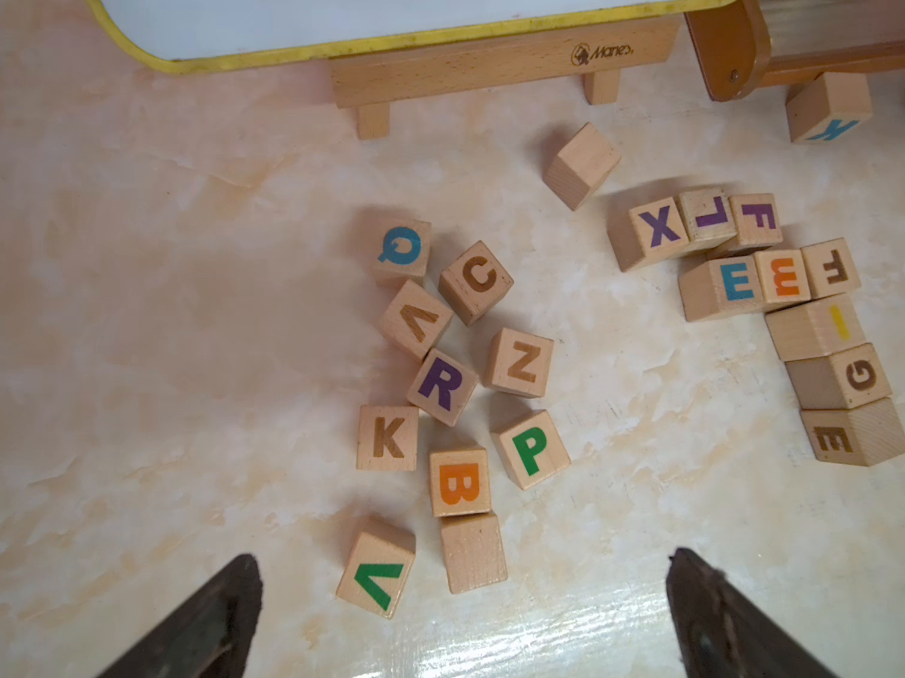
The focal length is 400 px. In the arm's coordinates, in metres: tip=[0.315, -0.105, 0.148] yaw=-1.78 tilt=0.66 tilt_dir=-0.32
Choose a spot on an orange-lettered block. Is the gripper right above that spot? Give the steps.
Orange-lettered block: at (459, 468)
Where the gripper would land: (440, 494)
Gap right in the picture ≈ 0.009 m
Gap up in the picture ≈ 0.011 m
Picture right, in the arm's axes = (cos(yaw), sin(yaw)) = (cos(-1.78), sin(-1.78)) = (-0.208, -0.978)
Picture up, in the arm's axes = (-sin(yaw), cos(yaw)) = (0.978, -0.208)
Move = gap right × picture right + gap up × picture up = 0.009 × (-0.208, -0.978) + 0.011 × (0.978, -0.208) = (0.009, -0.011) m
Target = tip + move = (0.315, -0.105) + (0.009, -0.011) = (0.324, -0.116) m
Distance to move = √(0.009² + (-0.011)²) = 0.014 m
Lined up (within 0.02 m)? 0.014 < 0.02, so yes
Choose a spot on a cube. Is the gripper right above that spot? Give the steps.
Cube: at (587, 159)
Where the gripper would land: (440, 494)
Gap right in the picture ≈ 0.086 m
Gap up in the picture ≈ 0.175 m
Picture right, in the arm's axes = (cos(yaw), sin(yaw)) = (cos(-1.78), sin(-1.78)) = (-0.208, -0.978)
Picture up, in the arm's axes = (-sin(yaw), cos(yaw)) = (0.978, -0.208)
Move = gap right × picture right + gap up × picture up = 0.086 × (-0.208, -0.978) + 0.175 × (0.978, -0.208) = (0.153, -0.121) m
Target = tip + move = (0.315, -0.105) + (0.153, -0.121) = (0.468, -0.226) m
Distance to move = √(0.153² + (-0.121)²) = 0.195 m
Lined up (within 0.02 m)? 0.195 ≥ 0.02, so no
